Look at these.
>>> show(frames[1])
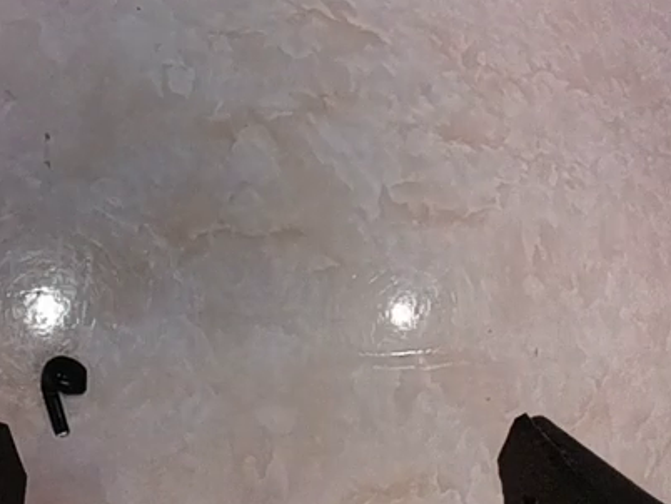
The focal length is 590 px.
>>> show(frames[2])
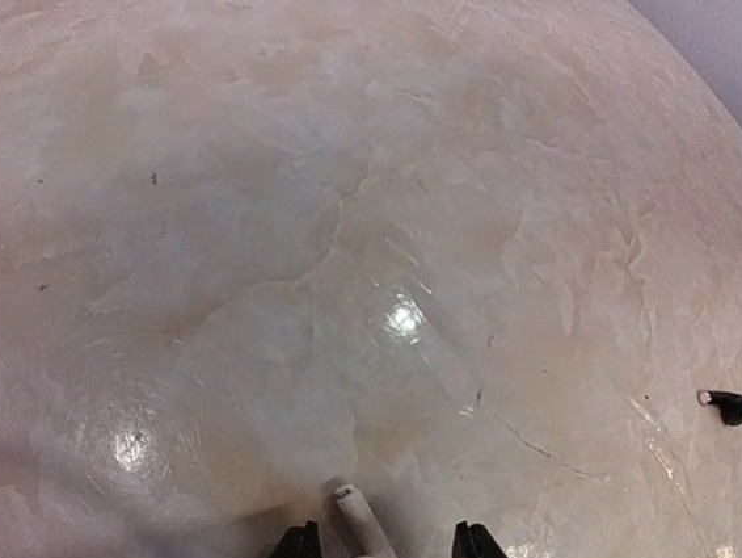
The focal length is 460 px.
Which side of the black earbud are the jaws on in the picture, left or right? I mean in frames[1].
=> right
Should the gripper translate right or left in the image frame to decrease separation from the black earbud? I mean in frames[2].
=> right
